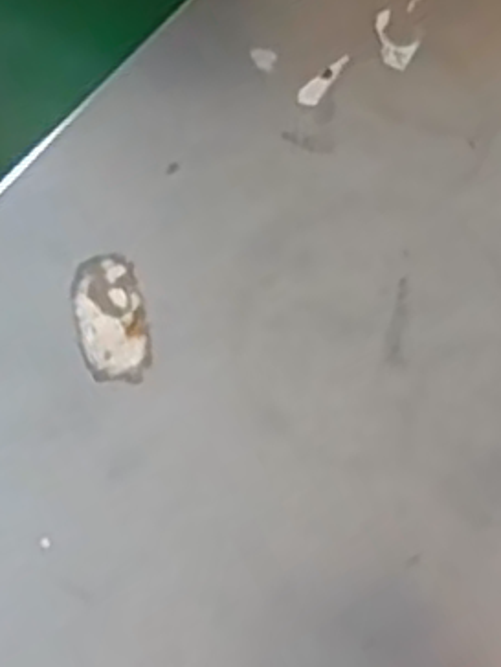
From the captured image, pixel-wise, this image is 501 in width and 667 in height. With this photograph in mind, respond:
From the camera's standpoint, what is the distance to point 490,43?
1.258 feet

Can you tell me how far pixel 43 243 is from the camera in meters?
0.374

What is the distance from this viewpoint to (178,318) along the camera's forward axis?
0.365 m

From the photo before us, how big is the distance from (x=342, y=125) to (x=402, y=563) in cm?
14.5

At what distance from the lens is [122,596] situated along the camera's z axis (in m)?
0.342

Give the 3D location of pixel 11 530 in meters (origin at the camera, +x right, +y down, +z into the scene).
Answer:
(-0.072, 0.059, 0.349)

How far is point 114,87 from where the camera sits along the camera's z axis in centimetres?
38.7

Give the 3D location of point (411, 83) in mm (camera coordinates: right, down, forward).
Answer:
(56, -86, 383)

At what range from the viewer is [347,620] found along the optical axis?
1.108 ft

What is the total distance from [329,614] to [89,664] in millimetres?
71

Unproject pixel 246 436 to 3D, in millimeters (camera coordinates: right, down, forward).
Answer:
(-1, 31, 352)

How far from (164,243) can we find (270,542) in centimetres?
10.3

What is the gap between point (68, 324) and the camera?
0.366m

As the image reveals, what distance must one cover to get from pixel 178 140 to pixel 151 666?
0.551ft

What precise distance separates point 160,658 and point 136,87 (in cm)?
18.7

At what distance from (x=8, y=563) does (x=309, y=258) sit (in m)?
0.132

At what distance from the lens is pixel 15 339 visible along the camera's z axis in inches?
14.41

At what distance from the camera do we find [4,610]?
34.3 centimetres
